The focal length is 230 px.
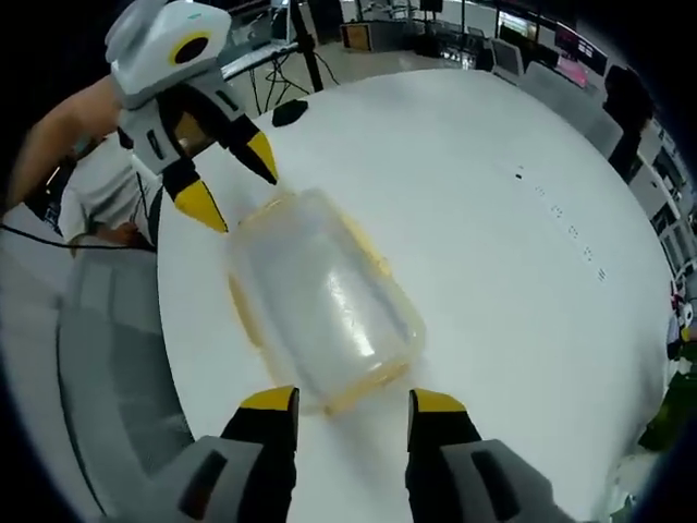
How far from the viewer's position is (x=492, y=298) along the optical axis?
20.9 centimetres

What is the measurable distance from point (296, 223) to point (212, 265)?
13.1cm

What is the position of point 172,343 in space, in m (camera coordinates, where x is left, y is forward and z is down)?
(0.244, 0.238, 0.091)

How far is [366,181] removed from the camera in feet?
0.95

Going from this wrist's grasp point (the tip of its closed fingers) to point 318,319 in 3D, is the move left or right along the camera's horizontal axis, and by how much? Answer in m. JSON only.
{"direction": "left", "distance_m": 0.043}

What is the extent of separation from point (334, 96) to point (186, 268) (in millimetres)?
490

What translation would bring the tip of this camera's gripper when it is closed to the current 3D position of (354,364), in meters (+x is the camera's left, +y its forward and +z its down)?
(0.007, 0.078, 0.026)

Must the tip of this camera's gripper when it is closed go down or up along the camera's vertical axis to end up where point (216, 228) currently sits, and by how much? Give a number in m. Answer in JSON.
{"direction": "up", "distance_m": 0.092}

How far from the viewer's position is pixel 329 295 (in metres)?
0.23

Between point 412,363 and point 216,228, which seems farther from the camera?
point 412,363

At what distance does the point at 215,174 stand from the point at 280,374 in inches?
15.21

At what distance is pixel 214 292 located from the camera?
25.7 centimetres

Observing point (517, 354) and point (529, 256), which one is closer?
point (517, 354)

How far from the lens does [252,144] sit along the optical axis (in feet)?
0.49

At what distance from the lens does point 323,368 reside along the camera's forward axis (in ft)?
0.68

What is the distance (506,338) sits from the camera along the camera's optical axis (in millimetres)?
191

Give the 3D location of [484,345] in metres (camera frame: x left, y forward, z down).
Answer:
(-0.133, 0.193, 0.067)

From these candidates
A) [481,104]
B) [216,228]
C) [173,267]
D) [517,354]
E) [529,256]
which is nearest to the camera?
[216,228]

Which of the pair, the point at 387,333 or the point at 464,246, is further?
the point at 464,246

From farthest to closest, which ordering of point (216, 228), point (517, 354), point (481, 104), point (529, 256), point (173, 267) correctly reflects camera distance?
point (481, 104), point (173, 267), point (529, 256), point (517, 354), point (216, 228)

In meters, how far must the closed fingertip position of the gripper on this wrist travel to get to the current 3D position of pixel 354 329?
0.09

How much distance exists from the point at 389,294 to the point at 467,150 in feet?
0.92

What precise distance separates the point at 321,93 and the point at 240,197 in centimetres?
38.2

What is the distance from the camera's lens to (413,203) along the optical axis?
266mm

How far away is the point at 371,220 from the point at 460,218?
0.11m

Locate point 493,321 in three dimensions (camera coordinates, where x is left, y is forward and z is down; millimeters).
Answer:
(-148, 200, 45)

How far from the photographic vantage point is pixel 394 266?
23.8 cm
